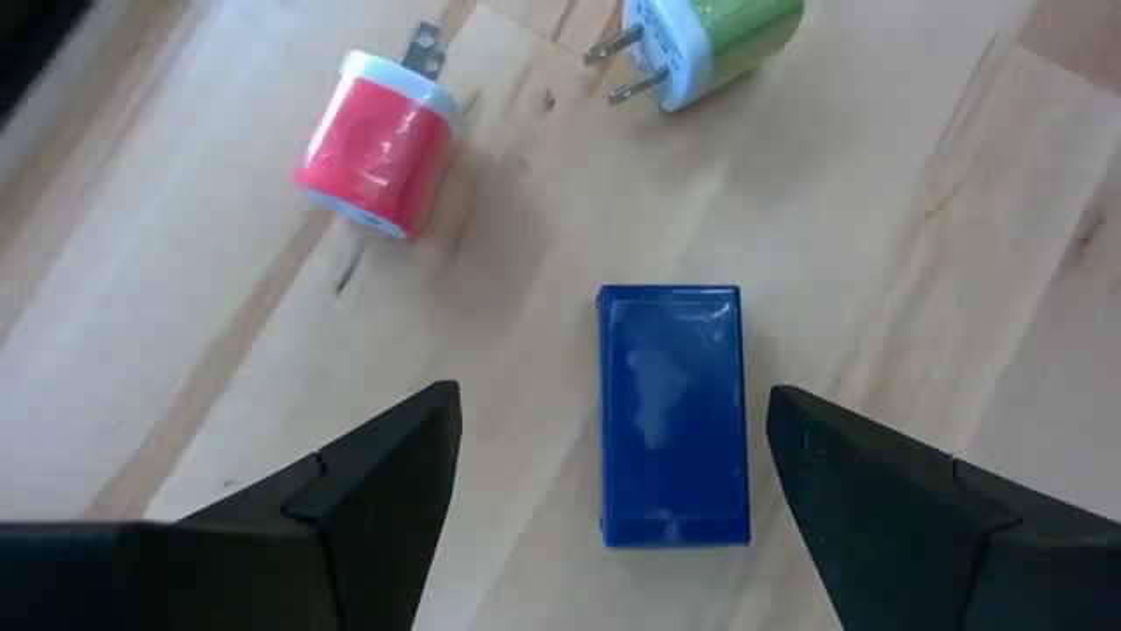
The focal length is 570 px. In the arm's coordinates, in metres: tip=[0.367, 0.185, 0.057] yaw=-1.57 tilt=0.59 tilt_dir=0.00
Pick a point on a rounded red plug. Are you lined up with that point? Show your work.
Rounded red plug: pixel (373, 142)
Spot straight below the gripper: (609, 424)
Gap right in the picture ≈ -0.052 m
Gap up in the picture ≈ 0.060 m
Picture right, in the arm's axes = (cos(yaw), sin(yaw)) = (cos(-1.57), sin(-1.57)) = (0.001, -1.000)
Picture up, in the arm's axes = (-sin(yaw), cos(yaw)) = (1.000, 0.001)
Move = gap right × picture right + gap up × picture up = -0.052 × (0.001, -1.000) + 0.060 × (1.000, 0.001) = (0.060, 0.052) m
New position = tip + move = (0.367, 0.185) + (0.060, 0.052) = (0.427, 0.237) m
Distance to move = √(0.060² + 0.052²) = 0.079 m
Lined up (within 0.02 m)? 0.079 ≥ 0.02, so no
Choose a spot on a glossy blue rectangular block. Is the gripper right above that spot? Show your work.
Glossy blue rectangular block: pixel (675, 416)
Spot straight below the gripper: (609, 424)
Gap right in the picture ≈ 0.015 m
Gap up in the picture ≈ 0.001 m
Picture right, in the arm's axes = (cos(yaw), sin(yaw)) = (cos(-1.57), sin(-1.57)) = (0.001, -1.000)
Picture up, in the arm's axes = (-sin(yaw), cos(yaw)) = (1.000, 0.001)
Move = gap right × picture right + gap up × picture up = 0.015 × (0.001, -1.000) + 0.001 × (1.000, 0.001) = (0.001, -0.015) m
New position = tip + move = (0.367, 0.185) + (0.001, -0.015) = (0.368, 0.170) m
Distance to move = √(0.001² + (-0.015)²) = 0.015 m
Lined up (within 0.02 m)? 0.015 < 0.02, so yes
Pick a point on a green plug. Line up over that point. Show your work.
Green plug: pixel (733, 35)
Spot straight below the gripper: (609, 424)
Gap right in the picture ≈ 0.030 m
Gap up in the picture ≈ 0.089 m
Picture right, in the arm's axes = (cos(yaw), sin(yaw)) = (cos(-1.57), sin(-1.57)) = (0.001, -1.000)
Picture up, in the arm's axes = (-sin(yaw), cos(yaw)) = (1.000, 0.001)
Move = gap right × picture right + gap up × picture up = 0.030 × (0.001, -1.000) + 0.089 × (1.000, 0.001) = (0.089, -0.030) m
New position = tip + move = (0.367, 0.185) + (0.089, -0.030) = (0.456, 0.155) m
Distance to move = √(0.089² + (-0.030)²) = 0.094 m
Lined up already (within 0.02 m)? 0.094 ≥ 0.02, so no
